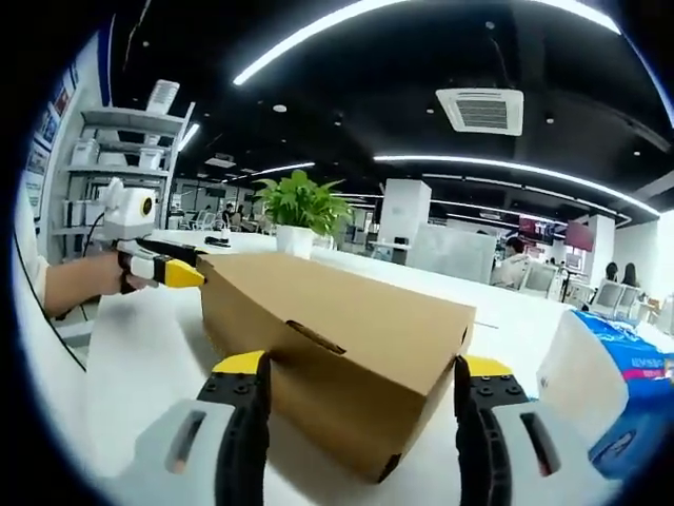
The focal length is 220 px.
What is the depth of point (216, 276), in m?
0.173
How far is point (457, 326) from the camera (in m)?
0.129
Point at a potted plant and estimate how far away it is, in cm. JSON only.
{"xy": [302, 208], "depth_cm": 74.1}
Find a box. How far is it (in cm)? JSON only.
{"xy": [363, 348], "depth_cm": 9.7}
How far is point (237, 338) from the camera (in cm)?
15.3
